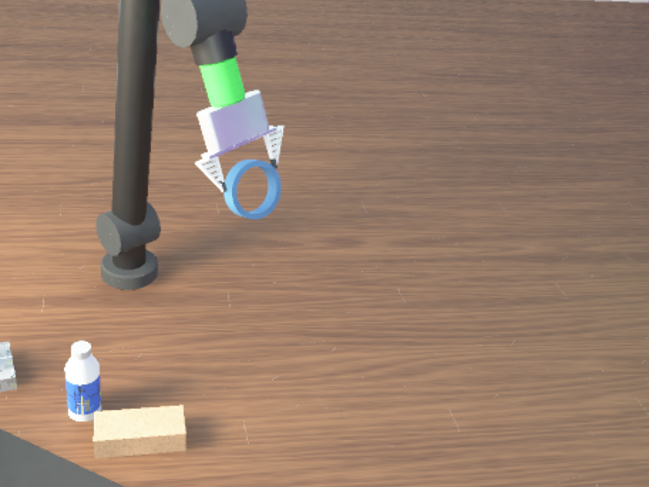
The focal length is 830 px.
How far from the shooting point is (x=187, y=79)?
261.6 cm

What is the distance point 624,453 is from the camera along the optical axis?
1415 mm

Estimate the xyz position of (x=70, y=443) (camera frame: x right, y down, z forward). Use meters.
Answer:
(-0.398, 0.313, 1.310)

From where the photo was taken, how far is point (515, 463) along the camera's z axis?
53.97 inches

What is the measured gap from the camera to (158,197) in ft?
6.483

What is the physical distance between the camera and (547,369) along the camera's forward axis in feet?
5.180

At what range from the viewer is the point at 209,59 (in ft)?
3.948

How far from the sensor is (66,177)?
2014 mm

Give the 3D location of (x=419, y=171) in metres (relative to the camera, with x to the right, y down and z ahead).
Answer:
(0.252, -0.193, 2.221)

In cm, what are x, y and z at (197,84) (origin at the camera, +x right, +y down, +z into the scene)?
(-40.0, -49.9, 258.4)

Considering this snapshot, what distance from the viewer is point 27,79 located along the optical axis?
98.35 inches

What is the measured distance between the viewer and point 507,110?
264.4 centimetres
